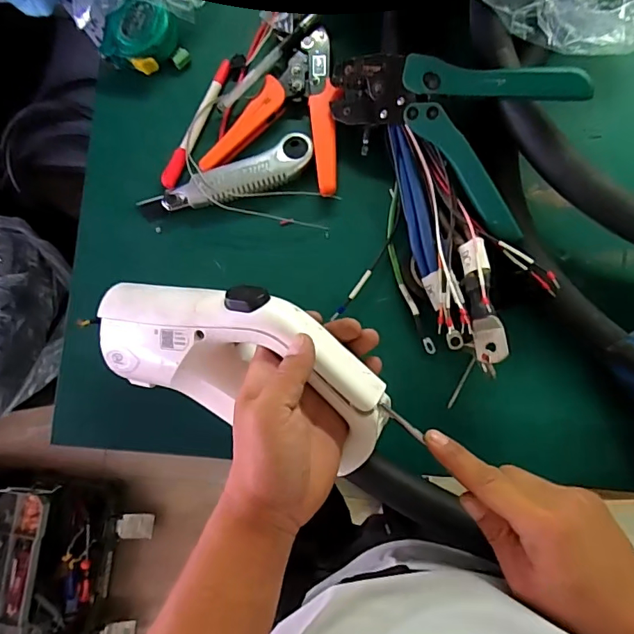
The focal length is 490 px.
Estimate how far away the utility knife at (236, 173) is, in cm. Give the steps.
Edges: (136, 207), (305, 134)
Real size parallel to the image plane ~ 17.4 cm
Apparent size = sqrt((305 - 136)**2 + (207 - 134)**2) = 184 px
Distance = focal length * real size / apparent size = 490 * 17.4 / 184 = 46.3 cm
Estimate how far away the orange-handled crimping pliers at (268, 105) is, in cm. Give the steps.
Edges: (321, 26), (321, 195)
Real size parallel to the image plane ~ 16.2 cm
Apparent size = 195 - 26 = 169 px
Distance = focal length * real size / apparent size = 490 * 16.2 / 169 = 47.0 cm
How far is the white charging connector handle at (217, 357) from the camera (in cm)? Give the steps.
Edges: (103, 295), (387, 421)
Real size parallel to the image plane ~ 22.5 cm
Apparent size = sqrt((387 - 103)**2 + (421 - 295)**2) = 311 px
Distance = focal length * real size / apparent size = 490 * 22.5 / 311 = 35.5 cm
